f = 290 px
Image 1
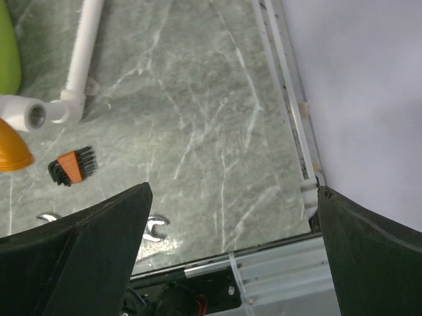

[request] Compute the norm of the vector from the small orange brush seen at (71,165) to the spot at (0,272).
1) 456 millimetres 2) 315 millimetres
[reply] 1) 456 millimetres
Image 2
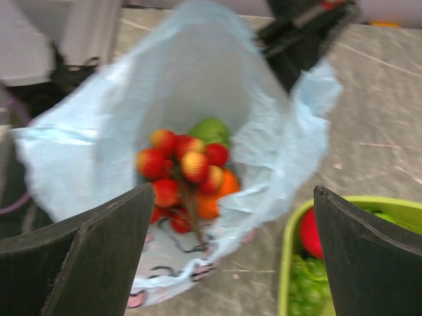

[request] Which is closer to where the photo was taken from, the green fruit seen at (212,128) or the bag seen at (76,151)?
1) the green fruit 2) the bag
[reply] 2) the bag
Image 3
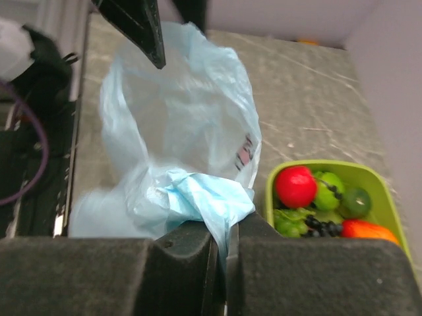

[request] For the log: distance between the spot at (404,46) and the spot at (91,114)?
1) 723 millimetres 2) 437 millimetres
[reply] 1) 723 millimetres
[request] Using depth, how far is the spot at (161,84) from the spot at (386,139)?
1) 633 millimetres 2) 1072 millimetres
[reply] 1) 633 millimetres
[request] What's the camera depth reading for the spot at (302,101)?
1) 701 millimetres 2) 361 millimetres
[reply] 1) 701 millimetres
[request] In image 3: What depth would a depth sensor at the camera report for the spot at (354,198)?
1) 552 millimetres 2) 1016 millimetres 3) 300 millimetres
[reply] 1) 552 millimetres
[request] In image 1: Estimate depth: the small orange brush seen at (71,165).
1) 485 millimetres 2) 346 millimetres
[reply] 1) 485 millimetres
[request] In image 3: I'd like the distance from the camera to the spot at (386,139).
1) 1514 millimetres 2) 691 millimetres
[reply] 2) 691 millimetres
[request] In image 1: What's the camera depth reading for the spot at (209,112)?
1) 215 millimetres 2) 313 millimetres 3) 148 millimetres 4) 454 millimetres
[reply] 4) 454 millimetres
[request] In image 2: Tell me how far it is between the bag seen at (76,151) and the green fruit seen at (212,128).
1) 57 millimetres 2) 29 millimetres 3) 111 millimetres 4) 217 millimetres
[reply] 4) 217 millimetres
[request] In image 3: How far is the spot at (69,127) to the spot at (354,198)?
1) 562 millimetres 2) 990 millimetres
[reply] 1) 562 millimetres
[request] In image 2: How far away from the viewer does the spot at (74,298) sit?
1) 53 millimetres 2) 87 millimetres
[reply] 2) 87 millimetres
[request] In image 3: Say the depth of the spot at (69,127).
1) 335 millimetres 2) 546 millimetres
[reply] 2) 546 millimetres
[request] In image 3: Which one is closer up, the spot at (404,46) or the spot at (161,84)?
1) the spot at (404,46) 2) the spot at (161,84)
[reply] 2) the spot at (161,84)
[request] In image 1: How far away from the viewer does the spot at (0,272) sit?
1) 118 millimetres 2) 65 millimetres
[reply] 2) 65 millimetres
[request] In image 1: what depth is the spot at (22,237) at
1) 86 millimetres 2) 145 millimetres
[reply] 1) 86 millimetres
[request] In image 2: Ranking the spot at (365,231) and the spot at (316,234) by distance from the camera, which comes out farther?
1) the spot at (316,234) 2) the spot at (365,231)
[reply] 1) the spot at (316,234)
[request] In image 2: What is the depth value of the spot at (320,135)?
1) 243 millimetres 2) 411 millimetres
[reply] 1) 243 millimetres
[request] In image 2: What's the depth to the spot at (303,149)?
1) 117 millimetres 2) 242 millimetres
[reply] 2) 242 millimetres
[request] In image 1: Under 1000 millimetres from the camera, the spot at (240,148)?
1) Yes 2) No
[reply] 1) Yes
